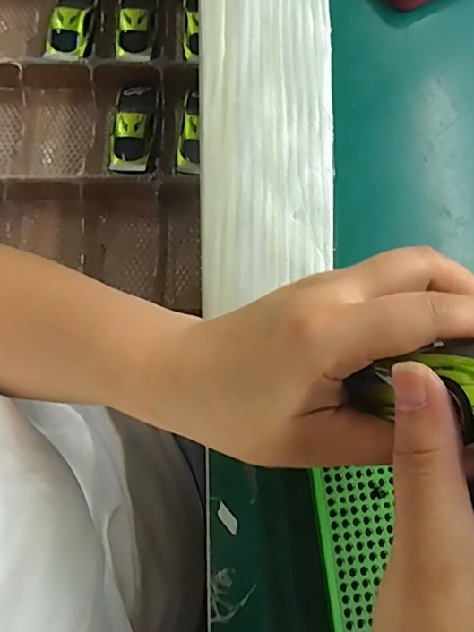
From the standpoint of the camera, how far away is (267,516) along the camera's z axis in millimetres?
298

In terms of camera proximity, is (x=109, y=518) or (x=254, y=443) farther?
(x=109, y=518)

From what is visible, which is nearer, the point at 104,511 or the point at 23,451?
the point at 23,451

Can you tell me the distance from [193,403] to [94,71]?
20.42 inches

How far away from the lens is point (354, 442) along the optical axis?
18.2 cm

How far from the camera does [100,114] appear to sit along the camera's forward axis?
0.609 meters

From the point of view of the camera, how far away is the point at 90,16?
60.8cm

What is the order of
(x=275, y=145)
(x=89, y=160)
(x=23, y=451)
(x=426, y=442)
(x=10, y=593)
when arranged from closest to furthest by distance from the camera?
(x=426, y=442)
(x=10, y=593)
(x=23, y=451)
(x=275, y=145)
(x=89, y=160)

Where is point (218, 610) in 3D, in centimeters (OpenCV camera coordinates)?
(-0.9, 15.9, 29.0)

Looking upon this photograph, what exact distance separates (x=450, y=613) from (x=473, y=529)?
0.022 meters

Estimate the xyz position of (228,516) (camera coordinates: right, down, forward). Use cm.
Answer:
(-0.4, 11.4, 30.0)

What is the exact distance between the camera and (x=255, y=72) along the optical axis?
13.93 inches

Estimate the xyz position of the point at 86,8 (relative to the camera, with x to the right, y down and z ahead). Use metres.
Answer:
(-0.184, -0.380, 0.612)

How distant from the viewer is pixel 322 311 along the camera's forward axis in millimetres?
171

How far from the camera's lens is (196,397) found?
0.199 metres

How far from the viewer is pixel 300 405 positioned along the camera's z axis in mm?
177

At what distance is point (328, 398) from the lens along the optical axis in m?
0.182

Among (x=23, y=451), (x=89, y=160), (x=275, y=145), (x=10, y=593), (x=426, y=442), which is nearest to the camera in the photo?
(x=426, y=442)

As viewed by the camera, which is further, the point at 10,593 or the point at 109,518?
the point at 109,518

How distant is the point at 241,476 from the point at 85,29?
1.869 feet

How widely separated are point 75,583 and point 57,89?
568 millimetres

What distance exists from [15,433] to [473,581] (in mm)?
225

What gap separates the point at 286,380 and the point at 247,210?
18.9cm
